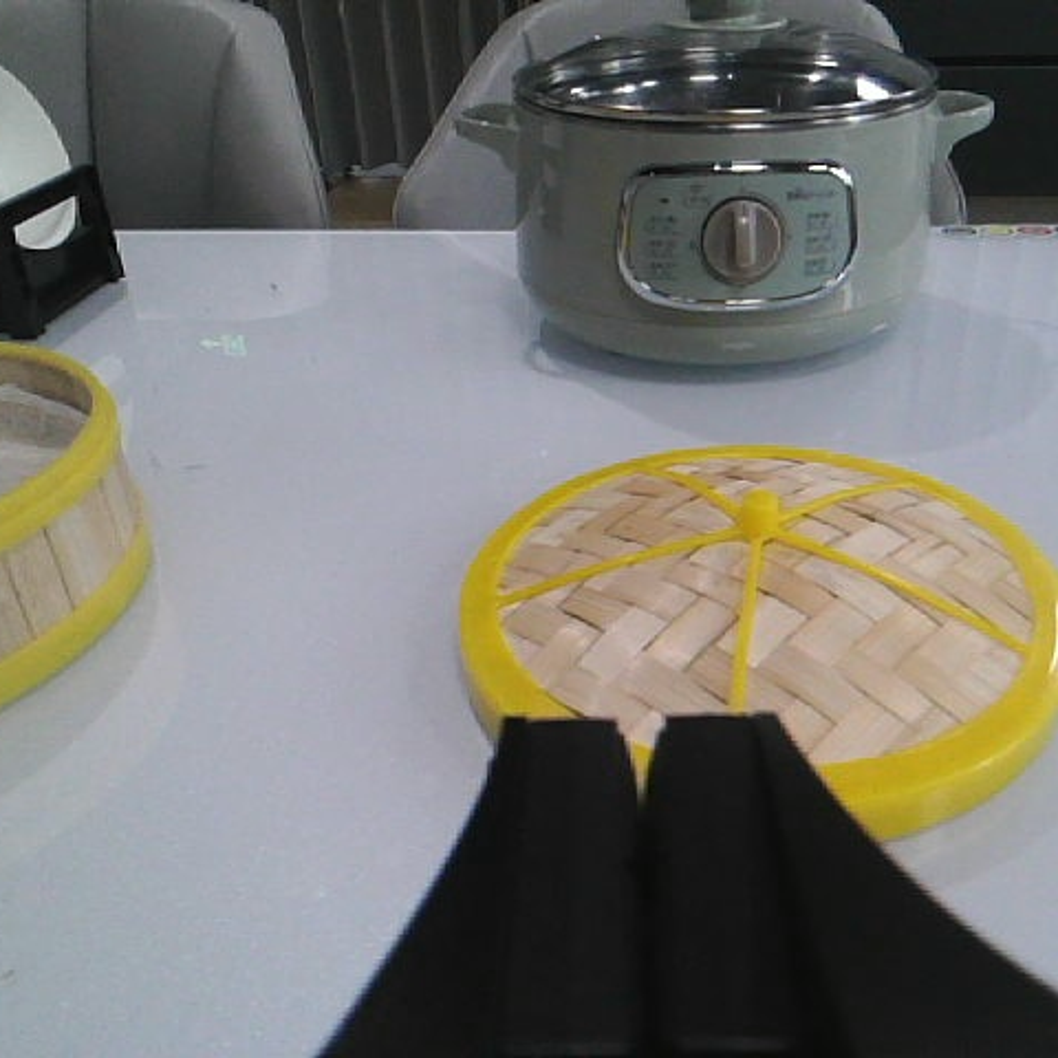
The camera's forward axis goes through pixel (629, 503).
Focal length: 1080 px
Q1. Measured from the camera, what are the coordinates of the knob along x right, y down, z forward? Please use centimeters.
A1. (5.6, -13.0, 54.0)

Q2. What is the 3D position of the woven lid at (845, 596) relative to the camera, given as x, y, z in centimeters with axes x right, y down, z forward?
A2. (7.3, 3.1, 36.5)

